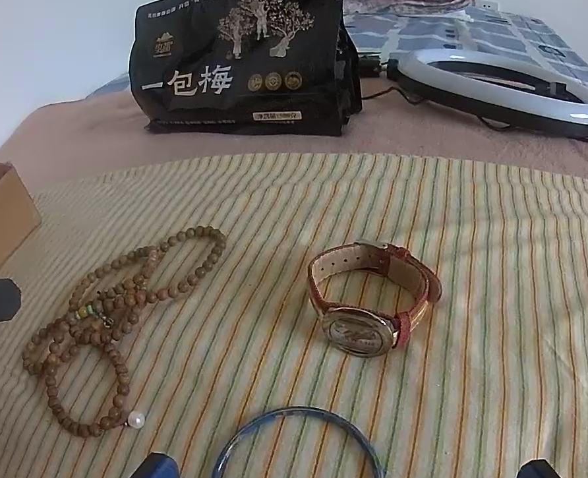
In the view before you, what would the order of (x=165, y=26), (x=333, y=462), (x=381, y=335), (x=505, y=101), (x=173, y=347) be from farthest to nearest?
(x=165, y=26) → (x=505, y=101) → (x=173, y=347) → (x=381, y=335) → (x=333, y=462)

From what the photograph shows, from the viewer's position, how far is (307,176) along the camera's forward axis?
299mm

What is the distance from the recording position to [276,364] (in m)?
0.180

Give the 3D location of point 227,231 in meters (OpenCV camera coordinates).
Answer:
(-0.043, -0.006, 0.263)

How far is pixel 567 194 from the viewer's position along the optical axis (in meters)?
0.250

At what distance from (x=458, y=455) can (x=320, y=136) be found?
290 mm

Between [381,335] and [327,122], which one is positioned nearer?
[381,335]

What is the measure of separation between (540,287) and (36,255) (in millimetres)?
365

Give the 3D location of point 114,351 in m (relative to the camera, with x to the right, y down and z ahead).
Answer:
(-0.098, 0.055, 0.197)

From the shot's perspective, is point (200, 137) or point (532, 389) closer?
point (532, 389)

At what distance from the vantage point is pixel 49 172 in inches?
16.82

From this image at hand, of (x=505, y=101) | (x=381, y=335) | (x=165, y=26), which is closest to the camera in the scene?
(x=381, y=335)

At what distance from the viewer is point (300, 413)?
15.9 centimetres

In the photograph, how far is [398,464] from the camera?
0.446ft

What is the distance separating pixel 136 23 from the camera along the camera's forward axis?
384 mm

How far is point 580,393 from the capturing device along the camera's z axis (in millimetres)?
140

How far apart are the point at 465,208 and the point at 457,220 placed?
19mm

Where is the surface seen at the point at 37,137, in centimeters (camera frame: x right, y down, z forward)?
(-41.3, -19.0, 55.2)

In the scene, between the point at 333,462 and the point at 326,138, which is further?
the point at 326,138

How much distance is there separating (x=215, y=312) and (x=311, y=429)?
83mm

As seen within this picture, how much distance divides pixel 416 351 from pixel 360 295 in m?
0.042

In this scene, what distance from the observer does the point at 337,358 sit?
0.179 m

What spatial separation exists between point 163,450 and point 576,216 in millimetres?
281
